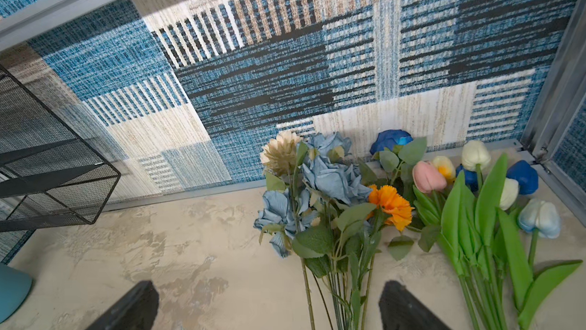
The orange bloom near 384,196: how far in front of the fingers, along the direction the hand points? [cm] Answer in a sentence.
The approach-axis offset between the TCP and the orange bloom near 384,196 is 20.5 centimetres.
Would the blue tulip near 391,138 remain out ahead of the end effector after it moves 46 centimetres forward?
No
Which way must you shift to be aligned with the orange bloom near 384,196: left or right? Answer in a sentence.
Horizontally, the orange bloom near 384,196 is offset from the gripper to the right.
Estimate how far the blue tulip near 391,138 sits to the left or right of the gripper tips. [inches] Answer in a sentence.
The lateral move that lines the hand up with the blue tulip near 391,138 is 8.1 inches right.
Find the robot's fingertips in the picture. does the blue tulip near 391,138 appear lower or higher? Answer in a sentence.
In the picture, the blue tulip near 391,138 appears higher than the robot's fingertips.
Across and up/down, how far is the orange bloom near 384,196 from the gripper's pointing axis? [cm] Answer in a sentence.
In gripper coordinates, pointing the fingers straight at the orange bloom near 384,196 calls for a shift of 15.0 centimetres right and 9.6 centimetres down.
